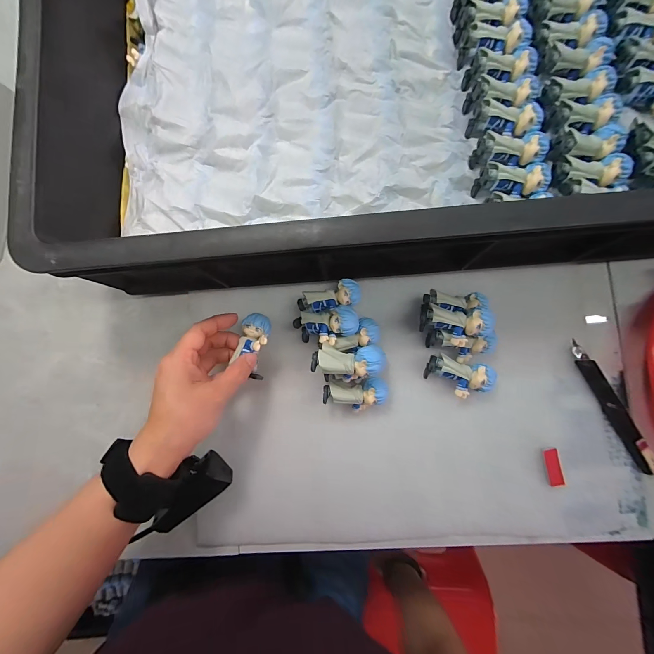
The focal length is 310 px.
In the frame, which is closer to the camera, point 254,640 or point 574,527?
point 254,640

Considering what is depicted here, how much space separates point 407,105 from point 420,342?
235 millimetres

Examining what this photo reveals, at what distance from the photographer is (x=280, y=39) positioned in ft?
1.054

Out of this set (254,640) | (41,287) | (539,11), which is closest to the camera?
(254,640)

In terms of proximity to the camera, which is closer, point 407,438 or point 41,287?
point 407,438

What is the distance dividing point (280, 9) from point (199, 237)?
0.297 meters

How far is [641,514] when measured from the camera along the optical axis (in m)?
0.293

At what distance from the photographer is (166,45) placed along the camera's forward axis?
329mm

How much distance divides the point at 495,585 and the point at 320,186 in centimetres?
146.7

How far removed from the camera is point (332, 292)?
30.9cm

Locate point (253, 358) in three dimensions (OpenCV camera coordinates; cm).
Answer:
(-6.8, 3.0, 28.8)

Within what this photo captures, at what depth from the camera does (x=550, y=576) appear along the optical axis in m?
0.969

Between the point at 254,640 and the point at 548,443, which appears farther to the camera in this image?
the point at 548,443

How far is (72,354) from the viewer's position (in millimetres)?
357

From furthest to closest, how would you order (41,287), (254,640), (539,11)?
(41,287), (539,11), (254,640)

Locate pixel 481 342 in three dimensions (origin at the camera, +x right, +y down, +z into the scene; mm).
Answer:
(145, 14, 292)

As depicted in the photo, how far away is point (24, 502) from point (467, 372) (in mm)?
483

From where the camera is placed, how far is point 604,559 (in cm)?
57.6

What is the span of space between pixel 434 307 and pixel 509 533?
0.776 feet

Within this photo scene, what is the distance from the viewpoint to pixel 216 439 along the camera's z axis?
32.4cm

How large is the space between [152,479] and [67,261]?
170 mm

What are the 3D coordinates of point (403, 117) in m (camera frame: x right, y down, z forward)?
(0.075, -0.205, 0.304)

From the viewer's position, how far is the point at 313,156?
12.34 inches
